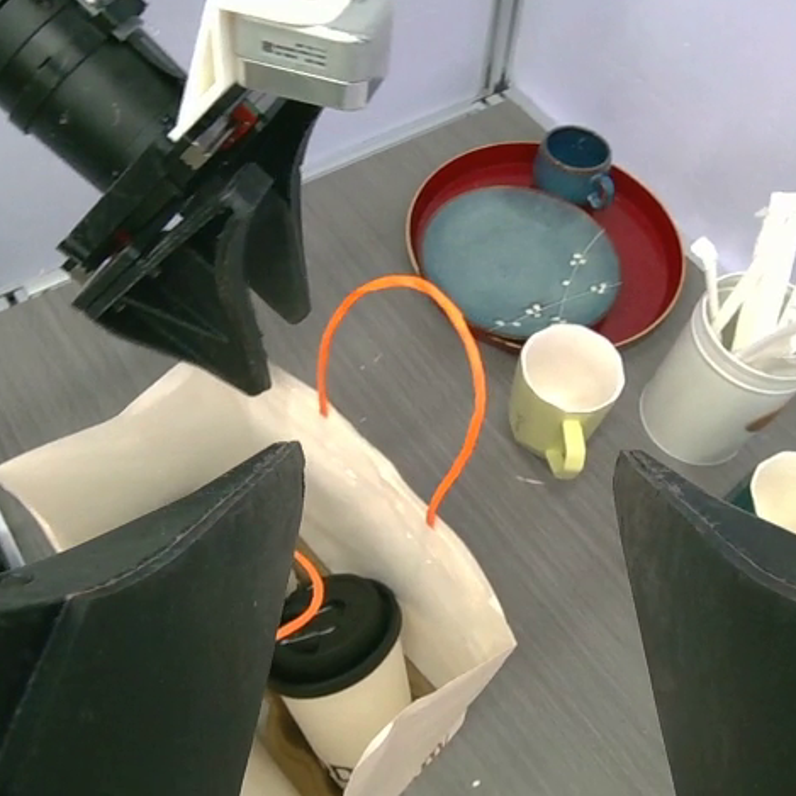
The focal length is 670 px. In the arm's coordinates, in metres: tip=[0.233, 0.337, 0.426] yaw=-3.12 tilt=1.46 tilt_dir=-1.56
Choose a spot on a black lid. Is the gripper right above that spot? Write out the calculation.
Black lid: at (350, 635)
Going straight down, the gripper lands at: (411, 699)
Offset right in the image ≈ -0.037 m
Offset up in the image ≈ 0.025 m
Image right, in the arm's axes = (cos(yaw), sin(yaw)) = (cos(-3.12), sin(-3.12)) = (-1.000, -0.022)
Image up, in the arm's axes = (-sin(yaw), cos(yaw)) = (0.022, -1.000)
Move = offset right × image right + offset up × image up = -0.037 × (-1.000, -0.022) + 0.025 × (0.022, -1.000) = (0.038, -0.024) m
Goal = tip + move = (0.233, 0.337) + (0.038, -0.024) = (0.271, 0.313) m
Distance to move = √(0.038² + (-0.024)²) = 0.045 m
Lined up (within 0.02 m)? 0.045 ≥ 0.02, so no
